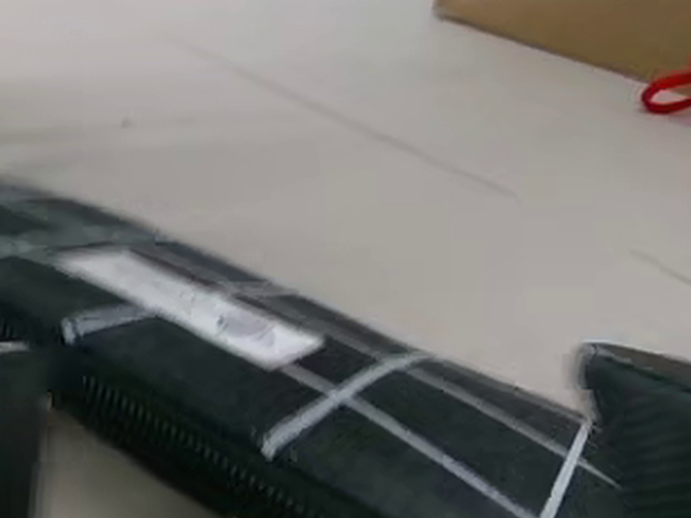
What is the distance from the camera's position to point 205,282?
0.620 ft

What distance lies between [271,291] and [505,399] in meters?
0.056

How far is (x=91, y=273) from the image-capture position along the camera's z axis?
183mm

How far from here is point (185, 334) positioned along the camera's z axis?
0.164 m

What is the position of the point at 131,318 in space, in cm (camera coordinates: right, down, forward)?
(-4.1, 1.1, 16.6)

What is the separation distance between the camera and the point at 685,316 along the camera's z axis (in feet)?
1.016

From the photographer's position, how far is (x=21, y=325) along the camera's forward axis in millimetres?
156

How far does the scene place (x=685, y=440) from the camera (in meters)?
0.084

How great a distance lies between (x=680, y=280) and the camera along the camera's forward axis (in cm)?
33.3

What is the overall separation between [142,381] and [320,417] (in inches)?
1.18

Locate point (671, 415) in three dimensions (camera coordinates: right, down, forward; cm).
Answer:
(3.0, 1.5, 8.7)

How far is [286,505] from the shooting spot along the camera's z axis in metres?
0.133

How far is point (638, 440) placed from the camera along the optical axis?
92 mm

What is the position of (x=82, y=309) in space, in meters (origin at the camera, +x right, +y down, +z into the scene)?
(-0.049, 0.010, 0.163)
